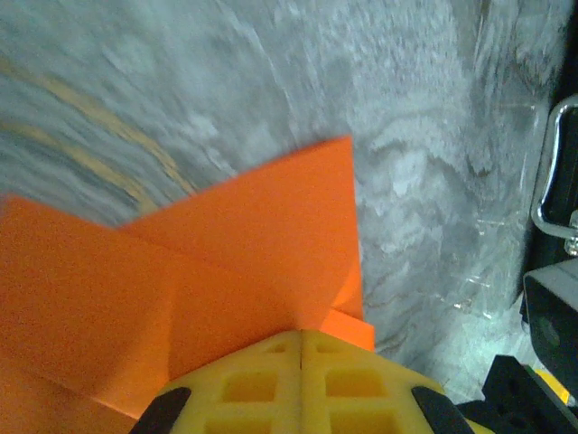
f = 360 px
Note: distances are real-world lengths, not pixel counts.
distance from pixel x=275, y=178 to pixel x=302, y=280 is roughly 3 cm
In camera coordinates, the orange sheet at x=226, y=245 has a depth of 7 cm.
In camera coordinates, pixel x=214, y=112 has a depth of 7 cm.
